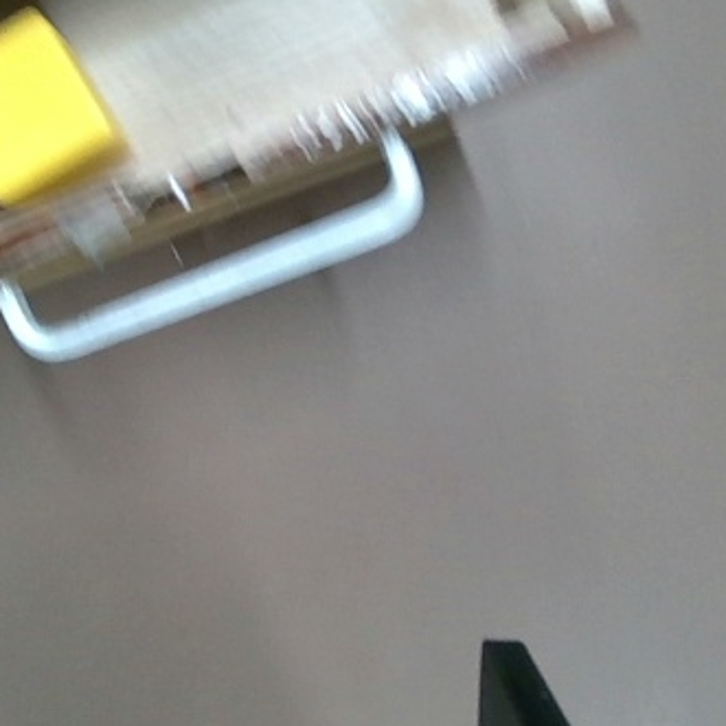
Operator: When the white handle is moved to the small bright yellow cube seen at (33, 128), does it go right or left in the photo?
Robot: left
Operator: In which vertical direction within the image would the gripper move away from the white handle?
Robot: down
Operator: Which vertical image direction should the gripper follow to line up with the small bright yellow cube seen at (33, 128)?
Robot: up
